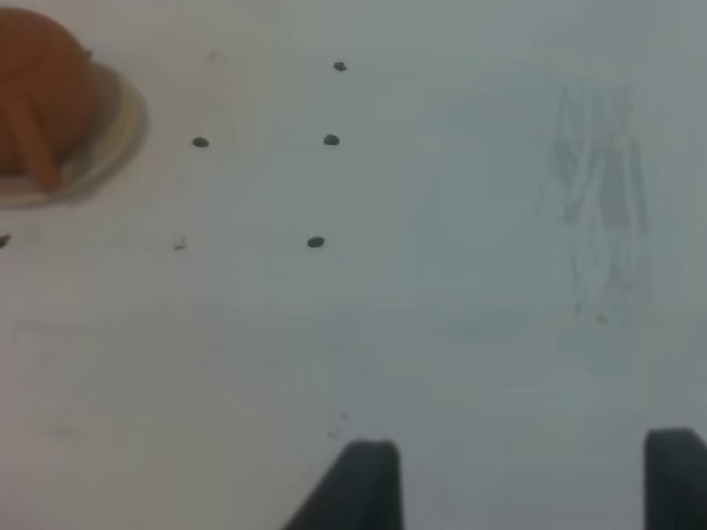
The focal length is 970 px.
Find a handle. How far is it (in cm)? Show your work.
Pixel: (42, 168)
Edges: (12, 101), (51, 190)
Size in the image = √((51 - 12)² + (190 - 101)²) = 97 px
Actual size ≈ 4.7 cm
Depth = focal length · actual size / size in the image = 970 · 4.7 / 97 = 47.0 cm
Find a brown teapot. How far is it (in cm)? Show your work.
Pixel: (35, 99)
Edges: (35, 13), (35, 182)
Size in the image = 182 - 13 = 169 px
Actual size ≈ 8.4 cm
Depth = focal length · actual size / size in the image = 970 · 8.4 / 169 = 48.2 cm
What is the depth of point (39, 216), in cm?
48.6
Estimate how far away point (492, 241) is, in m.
0.479
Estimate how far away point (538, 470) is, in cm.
39.8
